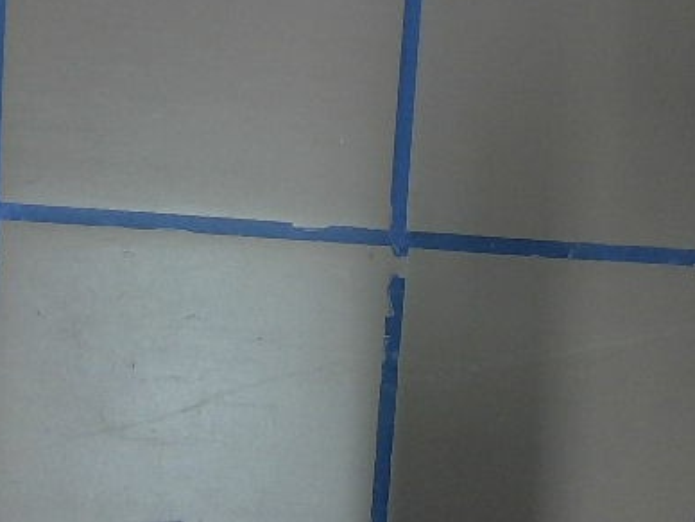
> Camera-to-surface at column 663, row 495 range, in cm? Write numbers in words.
fifty centimetres
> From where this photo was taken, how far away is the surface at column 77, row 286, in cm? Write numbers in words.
forty-nine centimetres
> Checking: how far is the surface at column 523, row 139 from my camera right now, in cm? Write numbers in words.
forty-nine centimetres
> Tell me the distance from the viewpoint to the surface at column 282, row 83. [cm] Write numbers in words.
forty-eight centimetres
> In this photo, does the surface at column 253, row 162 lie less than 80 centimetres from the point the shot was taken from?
yes
